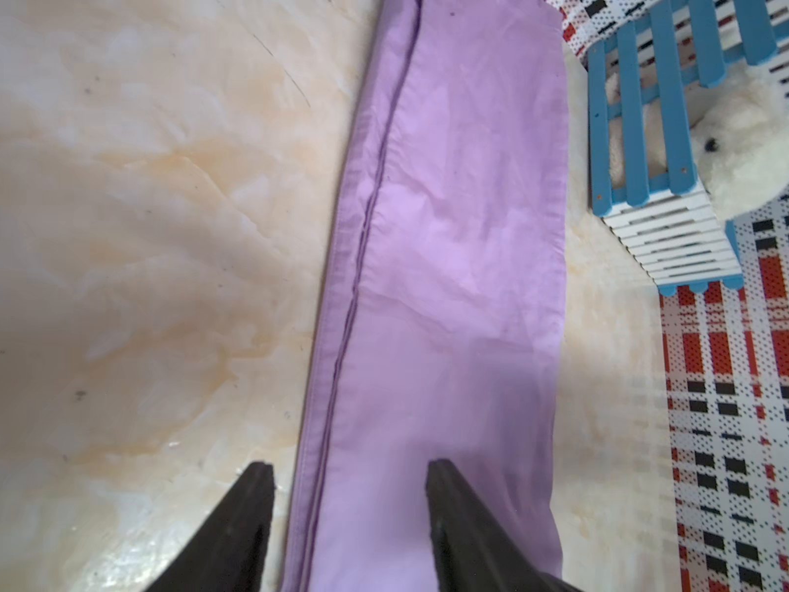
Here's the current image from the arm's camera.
the puckered lilac cloth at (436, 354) lateral displacement from the gripper axis:
6 cm right
end effector to the puckered lilac cloth axial:
12 cm
